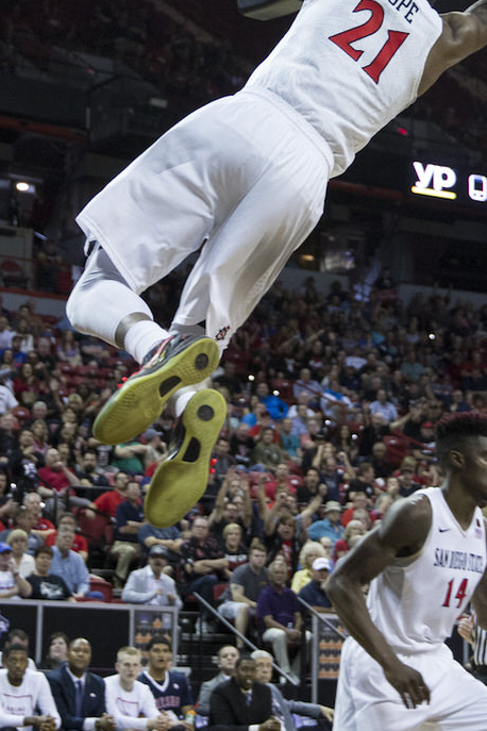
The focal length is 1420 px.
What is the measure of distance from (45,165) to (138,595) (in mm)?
15200

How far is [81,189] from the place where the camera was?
86.2ft

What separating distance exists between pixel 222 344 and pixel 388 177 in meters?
22.2

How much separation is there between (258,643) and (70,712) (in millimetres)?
2444

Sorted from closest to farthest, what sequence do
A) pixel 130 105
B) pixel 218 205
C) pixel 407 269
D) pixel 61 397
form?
1. pixel 218 205
2. pixel 61 397
3. pixel 130 105
4. pixel 407 269

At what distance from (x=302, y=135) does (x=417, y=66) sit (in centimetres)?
59

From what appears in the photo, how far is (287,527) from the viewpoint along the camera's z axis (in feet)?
46.5

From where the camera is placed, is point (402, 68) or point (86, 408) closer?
point (402, 68)

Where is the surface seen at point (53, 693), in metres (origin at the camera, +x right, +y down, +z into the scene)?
(-1.44, 2.48, 11.01)

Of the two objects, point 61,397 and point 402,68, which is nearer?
point 402,68

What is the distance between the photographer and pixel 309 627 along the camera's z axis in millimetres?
12931

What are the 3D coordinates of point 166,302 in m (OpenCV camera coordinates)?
(-1.32, -1.07, 24.35)

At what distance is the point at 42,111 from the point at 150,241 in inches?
813

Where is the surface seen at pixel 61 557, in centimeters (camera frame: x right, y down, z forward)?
(-156, 163, 1230)

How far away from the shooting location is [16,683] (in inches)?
424

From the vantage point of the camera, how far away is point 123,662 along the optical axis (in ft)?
36.7

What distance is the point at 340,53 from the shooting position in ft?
16.2

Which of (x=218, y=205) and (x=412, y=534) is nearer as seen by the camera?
(x=218, y=205)

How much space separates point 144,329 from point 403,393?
18.5 m

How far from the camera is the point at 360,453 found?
64.9 ft

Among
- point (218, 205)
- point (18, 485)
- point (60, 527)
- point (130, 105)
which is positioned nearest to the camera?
point (218, 205)

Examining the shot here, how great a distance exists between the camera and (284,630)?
501 inches

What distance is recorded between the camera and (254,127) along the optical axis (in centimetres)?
475
